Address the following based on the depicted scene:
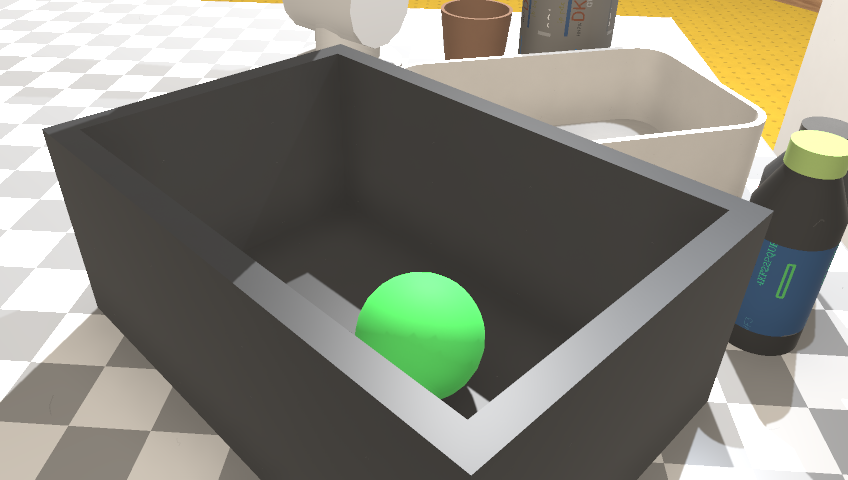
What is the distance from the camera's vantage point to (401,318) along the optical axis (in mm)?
333

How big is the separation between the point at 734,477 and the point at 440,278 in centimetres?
17.0

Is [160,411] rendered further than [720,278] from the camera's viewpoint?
Yes

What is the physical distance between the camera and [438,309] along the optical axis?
1.100ft

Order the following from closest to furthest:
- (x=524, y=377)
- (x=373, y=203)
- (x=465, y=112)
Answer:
(x=524, y=377)
(x=465, y=112)
(x=373, y=203)

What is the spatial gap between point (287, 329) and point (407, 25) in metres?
0.735

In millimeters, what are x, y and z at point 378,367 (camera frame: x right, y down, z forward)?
(-15, 41, 226)

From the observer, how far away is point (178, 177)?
0.420m

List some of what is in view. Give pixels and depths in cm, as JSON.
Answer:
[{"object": "bottle", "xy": [794, 242], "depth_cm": 36.5}]

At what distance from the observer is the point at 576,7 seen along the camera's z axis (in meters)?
0.623

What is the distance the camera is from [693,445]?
13.89 inches

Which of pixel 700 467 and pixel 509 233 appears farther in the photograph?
pixel 509 233

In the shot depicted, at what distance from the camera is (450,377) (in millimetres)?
338

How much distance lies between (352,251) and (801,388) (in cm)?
28.4

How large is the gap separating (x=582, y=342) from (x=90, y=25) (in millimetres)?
860

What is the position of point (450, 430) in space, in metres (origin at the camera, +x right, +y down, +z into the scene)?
(0.008, 0.056, 0.205)

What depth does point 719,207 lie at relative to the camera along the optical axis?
31.3cm

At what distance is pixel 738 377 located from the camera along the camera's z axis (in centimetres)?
39.3
